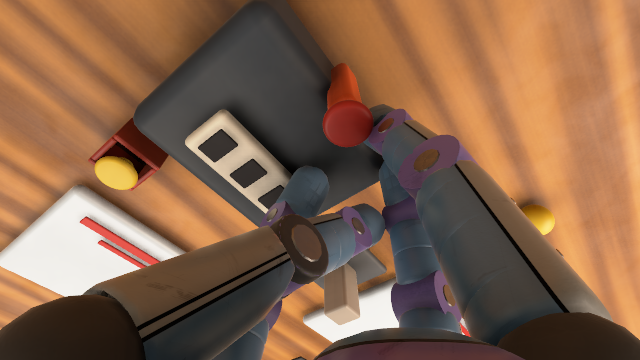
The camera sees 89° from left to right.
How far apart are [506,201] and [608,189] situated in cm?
27.6

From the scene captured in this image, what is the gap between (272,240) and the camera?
0.297 feet

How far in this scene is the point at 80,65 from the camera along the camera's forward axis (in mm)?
206

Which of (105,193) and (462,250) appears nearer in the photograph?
(462,250)

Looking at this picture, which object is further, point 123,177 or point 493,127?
point 493,127

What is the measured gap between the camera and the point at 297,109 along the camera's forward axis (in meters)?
0.165

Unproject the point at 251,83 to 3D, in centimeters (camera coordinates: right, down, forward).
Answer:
(-3.3, -4.7, 15.7)

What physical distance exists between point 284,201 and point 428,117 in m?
0.126

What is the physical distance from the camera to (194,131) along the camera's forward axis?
0.548 ft

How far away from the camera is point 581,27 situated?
0.193 meters

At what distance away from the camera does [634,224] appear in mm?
293

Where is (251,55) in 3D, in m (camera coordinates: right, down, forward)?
(-0.031, -0.057, 0.149)

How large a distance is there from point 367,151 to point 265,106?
6.1 centimetres

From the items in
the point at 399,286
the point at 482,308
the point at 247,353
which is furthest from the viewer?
the point at 399,286

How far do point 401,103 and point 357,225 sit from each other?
0.118 m

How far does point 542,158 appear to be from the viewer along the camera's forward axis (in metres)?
0.250

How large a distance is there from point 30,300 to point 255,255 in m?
0.432

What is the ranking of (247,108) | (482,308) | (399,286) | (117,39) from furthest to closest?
(117,39)
(247,108)
(399,286)
(482,308)

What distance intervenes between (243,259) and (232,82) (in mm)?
106

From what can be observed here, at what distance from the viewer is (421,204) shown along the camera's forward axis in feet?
0.298

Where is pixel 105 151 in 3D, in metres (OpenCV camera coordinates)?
(-0.141, -0.019, 0.215)

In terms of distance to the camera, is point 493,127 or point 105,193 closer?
point 493,127

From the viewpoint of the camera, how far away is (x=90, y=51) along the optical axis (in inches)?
7.92
